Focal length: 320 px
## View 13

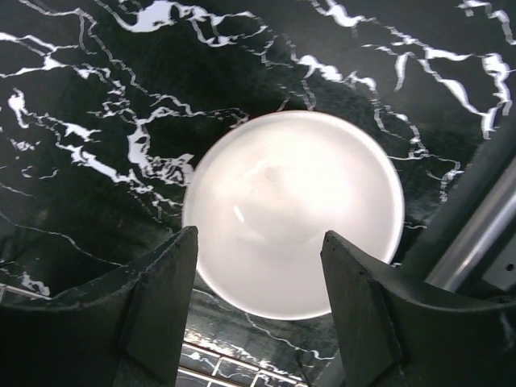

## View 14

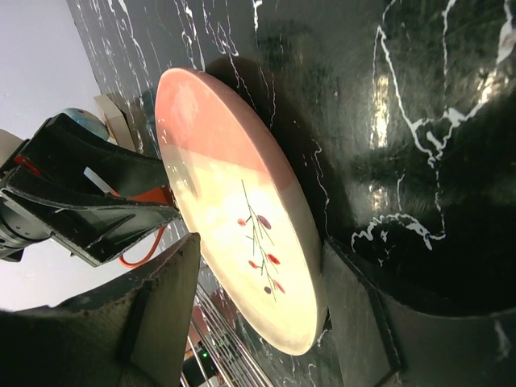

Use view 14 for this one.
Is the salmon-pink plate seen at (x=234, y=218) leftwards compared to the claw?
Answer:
Yes
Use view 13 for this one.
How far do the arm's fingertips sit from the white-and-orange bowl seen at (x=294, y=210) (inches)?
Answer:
2.4 in
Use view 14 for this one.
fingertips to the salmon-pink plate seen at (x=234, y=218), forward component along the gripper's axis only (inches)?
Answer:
2.1 in
